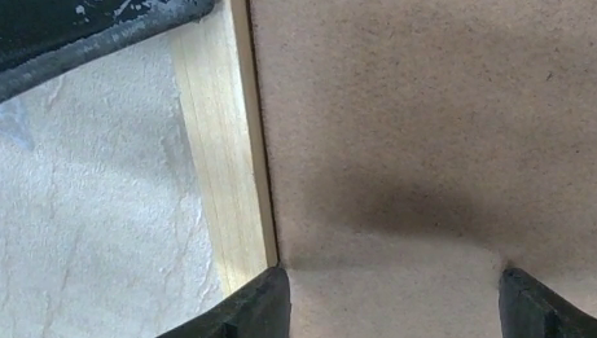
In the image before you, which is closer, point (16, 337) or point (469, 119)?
point (469, 119)

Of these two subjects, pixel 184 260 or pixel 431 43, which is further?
pixel 184 260

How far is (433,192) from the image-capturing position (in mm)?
138

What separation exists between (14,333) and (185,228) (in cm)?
11.1

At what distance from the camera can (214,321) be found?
0.105 metres

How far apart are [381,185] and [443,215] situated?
18 mm

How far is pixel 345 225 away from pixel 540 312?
0.062 m

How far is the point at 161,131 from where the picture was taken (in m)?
0.163

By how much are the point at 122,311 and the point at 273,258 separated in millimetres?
81

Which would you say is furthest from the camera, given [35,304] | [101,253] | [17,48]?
[35,304]

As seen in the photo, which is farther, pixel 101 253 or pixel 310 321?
pixel 101 253

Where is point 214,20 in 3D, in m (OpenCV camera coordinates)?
(-0.017, -0.031, 0.125)

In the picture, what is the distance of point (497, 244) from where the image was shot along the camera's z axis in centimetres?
13.9

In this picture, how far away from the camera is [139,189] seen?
0.584 ft

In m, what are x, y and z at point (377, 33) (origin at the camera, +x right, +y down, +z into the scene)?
(0.017, -0.029, 0.121)

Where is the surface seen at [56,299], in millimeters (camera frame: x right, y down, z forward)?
(-88, 49, 222)

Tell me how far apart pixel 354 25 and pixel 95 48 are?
0.163 feet

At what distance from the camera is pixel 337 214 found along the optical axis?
0.493 feet

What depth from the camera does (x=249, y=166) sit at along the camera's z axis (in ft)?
0.470

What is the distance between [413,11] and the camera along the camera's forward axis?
116mm

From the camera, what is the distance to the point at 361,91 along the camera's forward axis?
0.129 meters

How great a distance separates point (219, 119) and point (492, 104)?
0.063 metres

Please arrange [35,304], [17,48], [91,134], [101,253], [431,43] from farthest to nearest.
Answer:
[35,304]
[101,253]
[91,134]
[431,43]
[17,48]
